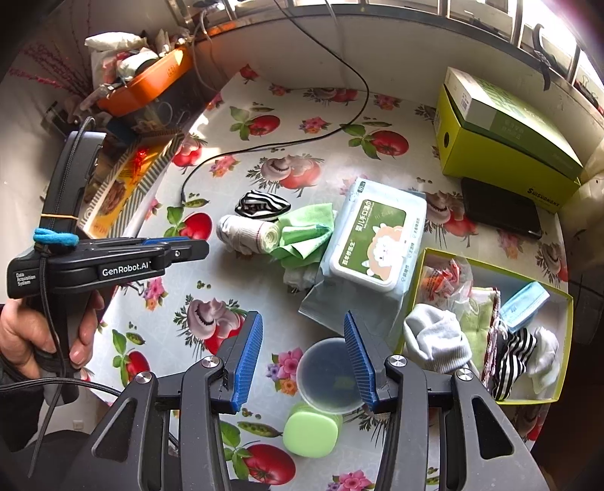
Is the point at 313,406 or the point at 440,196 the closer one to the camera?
the point at 313,406

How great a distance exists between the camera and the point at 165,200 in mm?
378

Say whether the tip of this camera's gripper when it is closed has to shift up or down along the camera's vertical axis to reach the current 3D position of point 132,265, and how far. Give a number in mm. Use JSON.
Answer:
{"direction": "up", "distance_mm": 31}

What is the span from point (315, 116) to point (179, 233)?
0.333 meters

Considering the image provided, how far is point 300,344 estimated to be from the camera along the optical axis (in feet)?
0.824

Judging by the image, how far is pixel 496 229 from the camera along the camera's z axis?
25.0cm

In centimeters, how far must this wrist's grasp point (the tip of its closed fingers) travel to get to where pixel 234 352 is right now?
5.1

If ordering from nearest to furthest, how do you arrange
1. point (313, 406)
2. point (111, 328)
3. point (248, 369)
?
1. point (248, 369)
2. point (313, 406)
3. point (111, 328)

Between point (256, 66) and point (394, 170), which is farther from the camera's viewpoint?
point (256, 66)

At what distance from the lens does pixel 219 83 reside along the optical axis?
0.450 metres

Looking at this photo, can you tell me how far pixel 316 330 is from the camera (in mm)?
254

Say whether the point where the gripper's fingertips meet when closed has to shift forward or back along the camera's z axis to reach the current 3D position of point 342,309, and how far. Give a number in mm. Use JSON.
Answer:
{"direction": "forward", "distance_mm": 91}

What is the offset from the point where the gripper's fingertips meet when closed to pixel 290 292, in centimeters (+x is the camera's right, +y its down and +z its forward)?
(-1.5, 0.6, 14.7)

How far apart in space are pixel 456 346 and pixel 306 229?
193 millimetres

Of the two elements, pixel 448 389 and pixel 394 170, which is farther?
pixel 394 170

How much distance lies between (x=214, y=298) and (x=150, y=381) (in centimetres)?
23.9

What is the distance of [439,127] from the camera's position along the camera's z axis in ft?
1.000

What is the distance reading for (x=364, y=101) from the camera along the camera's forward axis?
39.3 centimetres

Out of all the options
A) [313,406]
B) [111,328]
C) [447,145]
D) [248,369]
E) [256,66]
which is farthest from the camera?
[256,66]

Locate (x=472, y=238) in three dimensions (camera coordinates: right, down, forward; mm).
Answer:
(234, -25, 254)

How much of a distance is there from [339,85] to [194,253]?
18.10 inches

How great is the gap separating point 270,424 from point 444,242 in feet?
1.026

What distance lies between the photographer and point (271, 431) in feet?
0.708

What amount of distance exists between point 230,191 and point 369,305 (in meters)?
0.277

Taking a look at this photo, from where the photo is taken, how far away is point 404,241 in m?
0.206

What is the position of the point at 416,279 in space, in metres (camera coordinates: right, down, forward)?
(0.122, 0.024, 0.224)

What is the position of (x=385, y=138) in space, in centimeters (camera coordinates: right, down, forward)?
(14.5, -20.3, 34.4)
